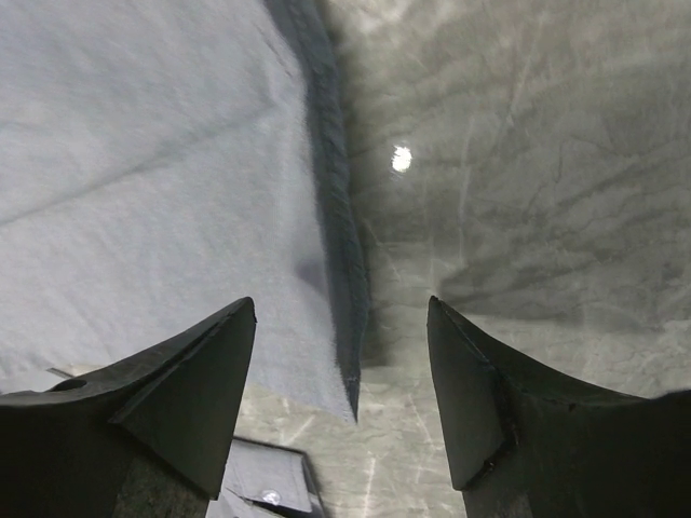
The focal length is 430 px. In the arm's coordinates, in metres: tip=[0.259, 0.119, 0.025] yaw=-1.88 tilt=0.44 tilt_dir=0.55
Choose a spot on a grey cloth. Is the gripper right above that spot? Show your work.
Grey cloth: at (174, 169)
Where the gripper would land: (351, 288)
Error right in the image ~ -0.071 m
Error up in the image ~ 0.037 m
Image right, in the arm's axes = (cos(yaw), sin(yaw)) = (cos(-1.88), sin(-1.88)) = (-0.304, -0.953)
Image up, in the arm's axes = (-sin(yaw), cos(yaw)) = (0.953, -0.304)
Move = error right * image right + error up * image up = -0.071 * (-0.304, -0.953) + 0.037 * (0.953, -0.304) = (0.057, 0.056) m
Goal = tip + move = (0.259, 0.119) + (0.057, 0.056) = (0.316, 0.175) m
Distance to move = sqrt(0.057**2 + 0.056**2) = 0.080 m
Lined up (within 0.02 m)? 0.080 >= 0.02, so no
